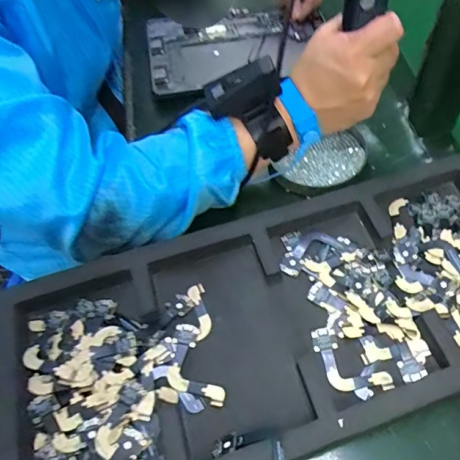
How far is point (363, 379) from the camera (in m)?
0.360
